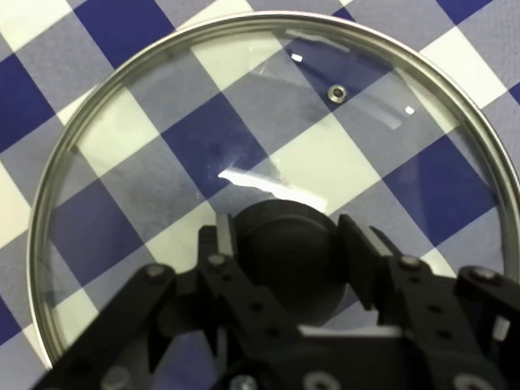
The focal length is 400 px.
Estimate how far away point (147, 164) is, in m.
0.217
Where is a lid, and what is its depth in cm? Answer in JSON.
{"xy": [275, 104], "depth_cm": 21.3}
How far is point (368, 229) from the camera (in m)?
0.153
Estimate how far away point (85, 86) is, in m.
0.223
